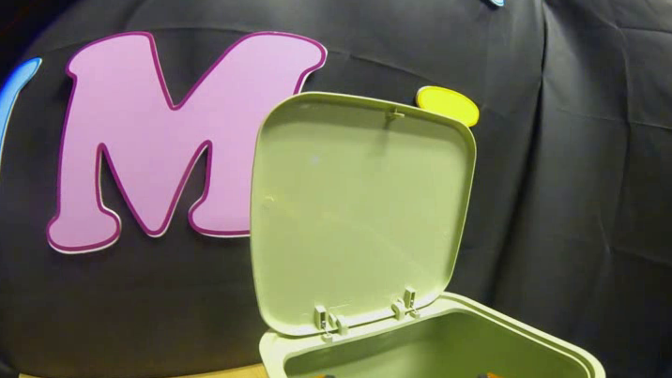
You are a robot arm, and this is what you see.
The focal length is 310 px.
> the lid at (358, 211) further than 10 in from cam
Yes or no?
No.
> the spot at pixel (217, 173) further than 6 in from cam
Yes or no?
Yes.
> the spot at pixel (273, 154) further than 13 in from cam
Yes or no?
No.
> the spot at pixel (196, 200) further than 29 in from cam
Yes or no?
No.
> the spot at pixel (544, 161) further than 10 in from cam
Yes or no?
Yes.
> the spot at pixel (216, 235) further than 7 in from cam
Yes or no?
Yes.
